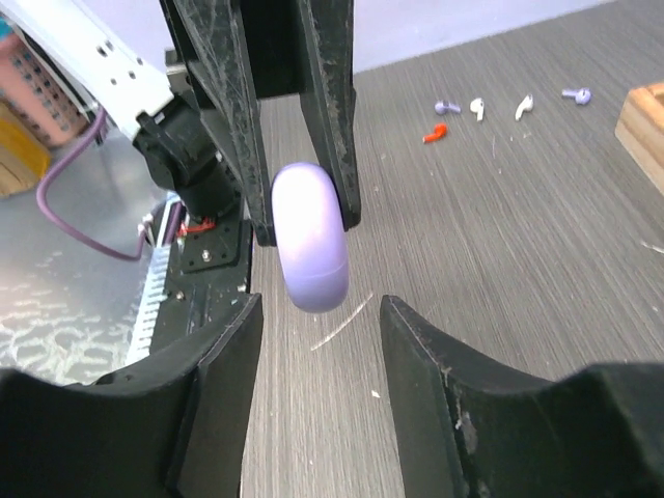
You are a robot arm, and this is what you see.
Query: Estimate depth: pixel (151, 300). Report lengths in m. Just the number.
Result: 0.453
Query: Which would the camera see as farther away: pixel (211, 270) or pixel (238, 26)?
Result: pixel (211, 270)
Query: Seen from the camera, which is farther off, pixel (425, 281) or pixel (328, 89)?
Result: pixel (425, 281)
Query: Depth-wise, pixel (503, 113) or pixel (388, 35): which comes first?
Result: pixel (503, 113)
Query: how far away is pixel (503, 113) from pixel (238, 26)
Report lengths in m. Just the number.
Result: 0.463
